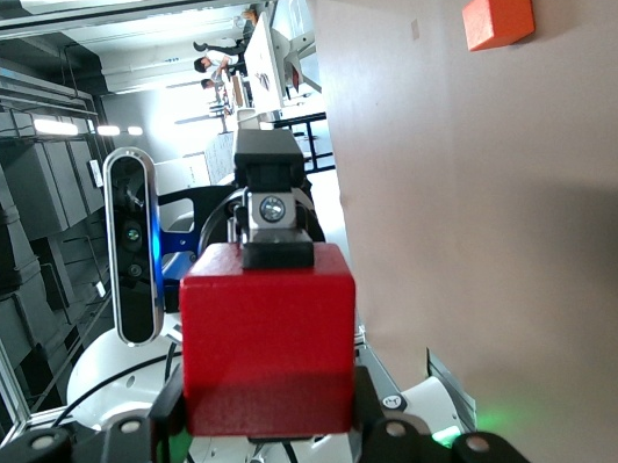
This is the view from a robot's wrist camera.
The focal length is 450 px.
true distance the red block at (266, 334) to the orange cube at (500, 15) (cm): 46
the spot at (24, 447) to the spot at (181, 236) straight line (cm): 13
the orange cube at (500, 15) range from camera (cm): 45
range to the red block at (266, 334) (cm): 13
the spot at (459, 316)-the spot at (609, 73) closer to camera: spot at (609, 73)
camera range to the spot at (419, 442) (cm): 11
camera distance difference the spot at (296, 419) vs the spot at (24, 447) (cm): 3
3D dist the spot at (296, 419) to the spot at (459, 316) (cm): 71
